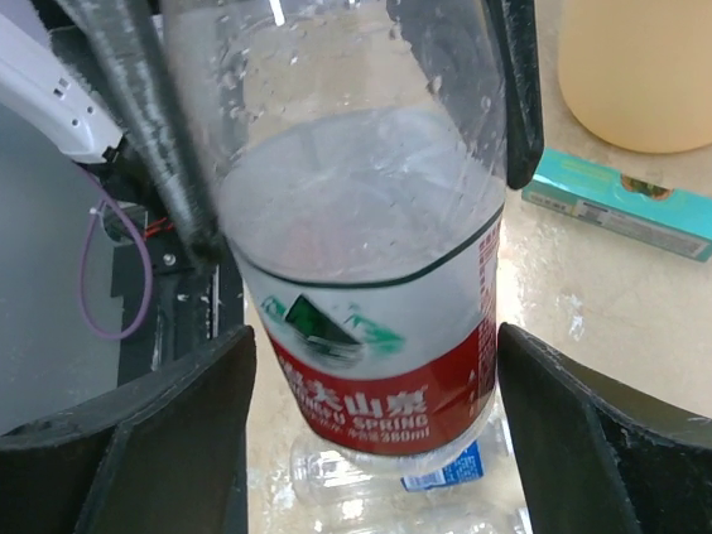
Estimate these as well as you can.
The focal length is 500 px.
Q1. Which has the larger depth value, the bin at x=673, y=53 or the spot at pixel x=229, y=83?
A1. The bin at x=673, y=53 is deeper.

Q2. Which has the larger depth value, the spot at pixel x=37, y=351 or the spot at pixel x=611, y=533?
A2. The spot at pixel x=37, y=351 is deeper.

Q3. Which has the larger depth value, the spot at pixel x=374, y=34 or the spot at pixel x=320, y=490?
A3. The spot at pixel x=320, y=490 is deeper.

